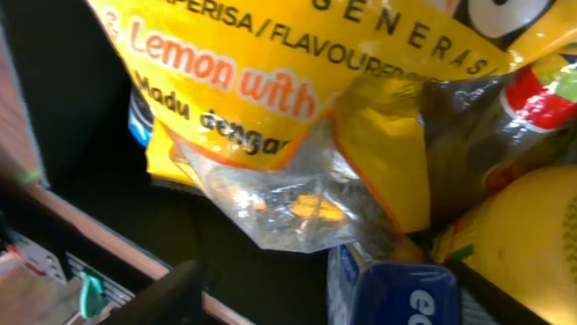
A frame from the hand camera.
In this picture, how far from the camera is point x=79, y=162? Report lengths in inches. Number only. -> 6.3
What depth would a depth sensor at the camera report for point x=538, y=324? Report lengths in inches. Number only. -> 2.3
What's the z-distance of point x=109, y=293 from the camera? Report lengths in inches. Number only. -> 16.5
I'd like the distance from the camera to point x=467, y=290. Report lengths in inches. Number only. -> 3.0
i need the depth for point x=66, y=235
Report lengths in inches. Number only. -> 16.1
